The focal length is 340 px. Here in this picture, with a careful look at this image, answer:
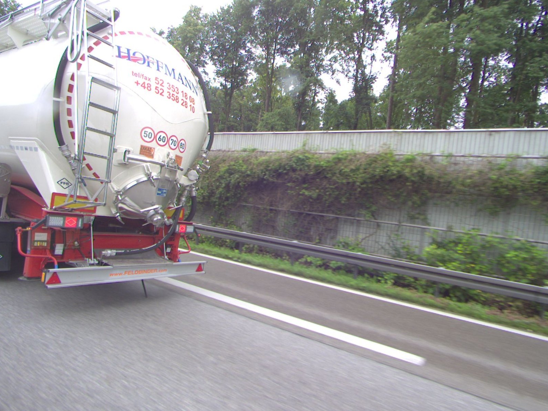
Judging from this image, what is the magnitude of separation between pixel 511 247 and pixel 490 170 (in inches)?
79.8

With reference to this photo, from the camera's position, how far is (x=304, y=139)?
12077 mm

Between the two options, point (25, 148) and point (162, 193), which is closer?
point (162, 193)

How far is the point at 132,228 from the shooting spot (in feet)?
19.3

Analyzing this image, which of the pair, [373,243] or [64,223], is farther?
[373,243]

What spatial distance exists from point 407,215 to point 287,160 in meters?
4.30

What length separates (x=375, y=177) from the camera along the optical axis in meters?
10.0

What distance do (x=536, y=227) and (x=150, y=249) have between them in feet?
30.3

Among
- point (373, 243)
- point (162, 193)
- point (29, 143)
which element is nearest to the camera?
point (162, 193)

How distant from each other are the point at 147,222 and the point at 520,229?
29.2 ft

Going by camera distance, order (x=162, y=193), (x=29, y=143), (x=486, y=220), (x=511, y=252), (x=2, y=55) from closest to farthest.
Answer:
(x=162, y=193), (x=29, y=143), (x=2, y=55), (x=511, y=252), (x=486, y=220)

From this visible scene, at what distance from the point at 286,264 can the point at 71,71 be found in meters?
7.33

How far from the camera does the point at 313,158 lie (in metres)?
11.2

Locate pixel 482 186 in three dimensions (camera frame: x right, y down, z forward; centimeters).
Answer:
(541, -47, 864)

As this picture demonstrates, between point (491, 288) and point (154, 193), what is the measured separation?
6.91 metres

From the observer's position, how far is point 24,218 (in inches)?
176

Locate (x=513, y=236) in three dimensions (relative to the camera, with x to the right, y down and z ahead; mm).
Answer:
(6104, 764, 8451)

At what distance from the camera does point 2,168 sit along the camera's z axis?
203 inches

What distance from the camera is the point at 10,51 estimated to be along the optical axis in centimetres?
508

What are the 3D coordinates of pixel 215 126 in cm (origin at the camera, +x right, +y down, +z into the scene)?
(-73, -96, 431)

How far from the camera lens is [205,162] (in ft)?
13.4

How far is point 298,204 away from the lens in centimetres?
1171

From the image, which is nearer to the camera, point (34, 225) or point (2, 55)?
point (34, 225)
